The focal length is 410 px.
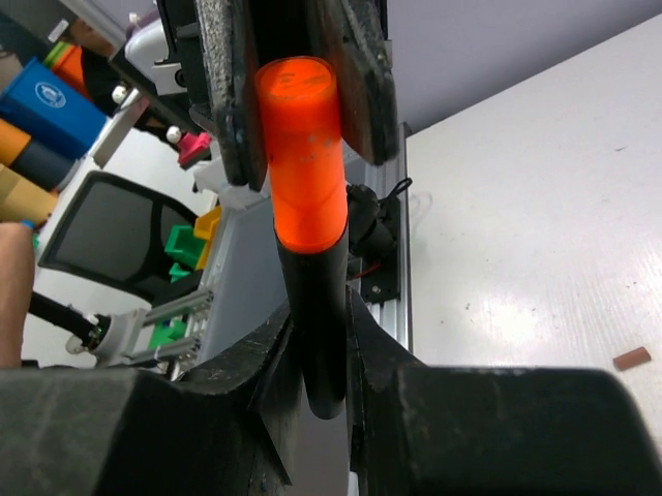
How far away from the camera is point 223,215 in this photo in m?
1.116

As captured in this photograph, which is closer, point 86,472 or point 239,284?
point 86,472

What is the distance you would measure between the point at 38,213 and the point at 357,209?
207.6cm

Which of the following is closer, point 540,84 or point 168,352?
point 540,84

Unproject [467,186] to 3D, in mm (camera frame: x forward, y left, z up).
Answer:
(648, -205, 95)

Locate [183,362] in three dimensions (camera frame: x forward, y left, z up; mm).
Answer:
(907, 348, -261)

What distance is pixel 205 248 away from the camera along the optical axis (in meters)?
1.500

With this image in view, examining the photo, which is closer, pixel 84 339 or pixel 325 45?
pixel 325 45

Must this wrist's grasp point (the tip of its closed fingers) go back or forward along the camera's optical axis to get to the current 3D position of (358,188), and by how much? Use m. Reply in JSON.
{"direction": "forward", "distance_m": 0.428}

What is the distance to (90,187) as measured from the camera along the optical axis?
1.402m

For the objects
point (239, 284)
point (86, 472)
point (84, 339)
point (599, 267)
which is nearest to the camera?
point (86, 472)

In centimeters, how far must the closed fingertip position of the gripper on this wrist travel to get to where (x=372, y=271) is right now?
51.9

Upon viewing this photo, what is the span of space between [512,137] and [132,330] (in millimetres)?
969

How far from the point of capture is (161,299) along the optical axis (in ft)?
4.138

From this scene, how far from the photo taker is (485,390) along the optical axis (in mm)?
33

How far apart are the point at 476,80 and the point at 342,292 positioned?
740 millimetres

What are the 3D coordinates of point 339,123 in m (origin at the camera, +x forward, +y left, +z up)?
(0.071, 0.000, 0.021)

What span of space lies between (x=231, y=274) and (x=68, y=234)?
0.709 meters

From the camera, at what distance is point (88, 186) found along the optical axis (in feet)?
4.579

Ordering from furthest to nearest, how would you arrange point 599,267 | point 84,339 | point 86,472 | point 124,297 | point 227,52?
1. point 124,297
2. point 84,339
3. point 599,267
4. point 227,52
5. point 86,472

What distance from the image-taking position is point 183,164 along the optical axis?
1495 mm

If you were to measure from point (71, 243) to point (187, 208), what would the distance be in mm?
459

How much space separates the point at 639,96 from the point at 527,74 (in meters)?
0.210

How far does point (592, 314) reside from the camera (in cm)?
44.3

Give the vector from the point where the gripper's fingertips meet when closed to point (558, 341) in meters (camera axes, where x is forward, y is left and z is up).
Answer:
(0.302, -0.251, -0.089)

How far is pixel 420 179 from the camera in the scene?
72.6 centimetres

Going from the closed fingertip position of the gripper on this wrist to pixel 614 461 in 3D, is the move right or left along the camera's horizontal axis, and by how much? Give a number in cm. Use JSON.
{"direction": "right", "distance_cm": 2.6}
